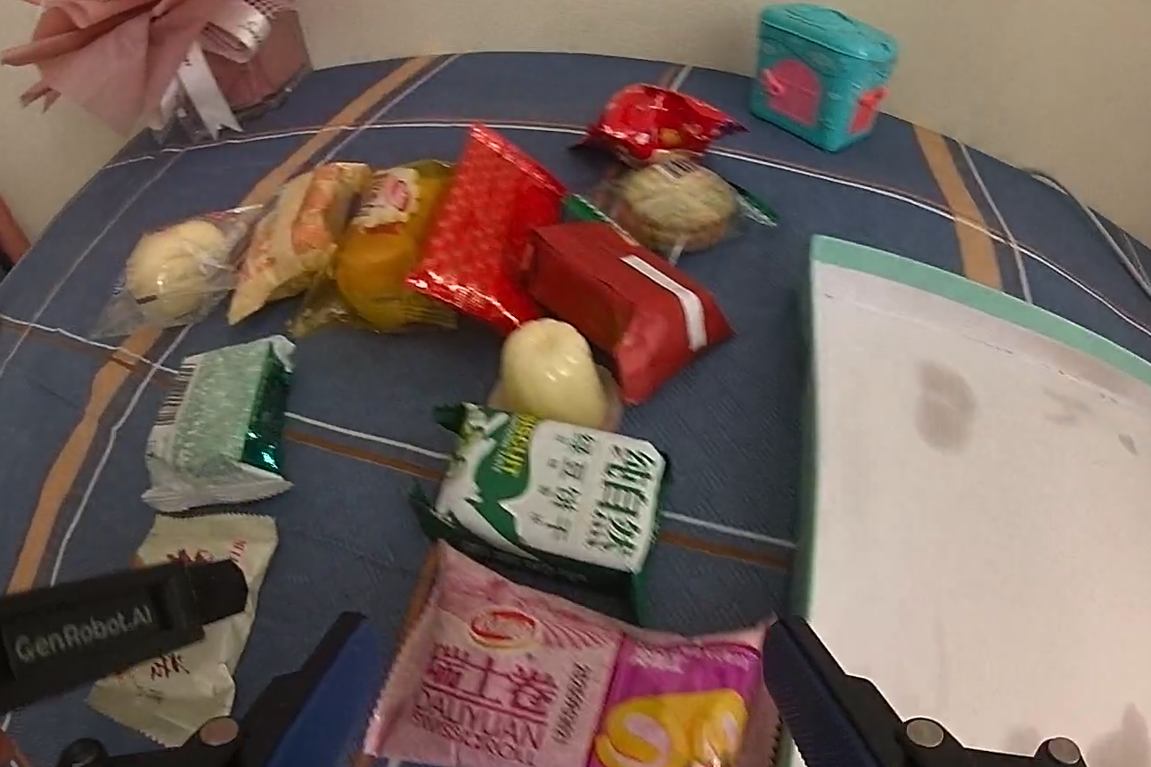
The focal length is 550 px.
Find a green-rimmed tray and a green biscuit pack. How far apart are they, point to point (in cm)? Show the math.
Green-rimmed tray: pixel (1024, 553), depth ≈ 15.7 cm
Green biscuit pack: pixel (564, 501), depth ≈ 15.5 cm
Offset across the image ≈ 18.3 cm
Depth offset = 15.7 − 15.5 = 0.2 cm
Total distance = √(offset across the image² + depth offset²) = √(18.3² + 0.2²) = 18.3 cm
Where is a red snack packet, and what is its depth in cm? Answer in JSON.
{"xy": [624, 296], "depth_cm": 18.0}
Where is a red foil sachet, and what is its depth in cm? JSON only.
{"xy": [648, 123], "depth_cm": 22.8}
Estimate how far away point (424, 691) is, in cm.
12.8
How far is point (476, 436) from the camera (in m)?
0.165
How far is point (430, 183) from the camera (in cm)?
21.2
